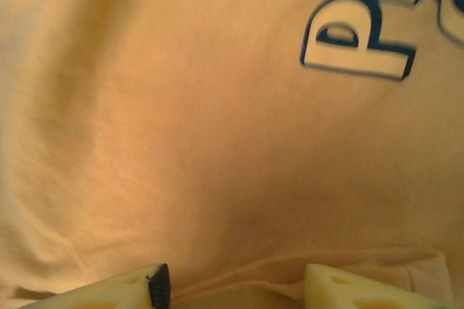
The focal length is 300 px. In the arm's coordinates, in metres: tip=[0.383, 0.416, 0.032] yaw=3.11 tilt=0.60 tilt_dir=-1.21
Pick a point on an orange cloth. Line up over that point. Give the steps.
Orange cloth: pixel (219, 132)
Going straight down, the gripper lands at: (246, 267)
Gap right in the picture: about -0.010 m
Gap up in the picture: about 0.049 m
Picture right, in the arm's axes = (cos(yaw), sin(yaw)) = (cos(3.11), sin(3.11)) = (-1.000, 0.032)
Picture up, in the arm's axes = (-sin(yaw), cos(yaw)) = (-0.032, -1.000)
Move = gap right * picture right + gap up * picture up = -0.010 * (-1.000, 0.032) + 0.049 * (-0.032, -1.000) = (0.008, -0.049) m
Target = tip + move = (0.383, 0.416) + (0.008, -0.049) = (0.391, 0.367) m
Distance to move = sqrt(0.008^2 + (-0.049)^2) = 0.050 m
Lined up to begin with (within 0.02 m)? 0.050 >= 0.02, so no
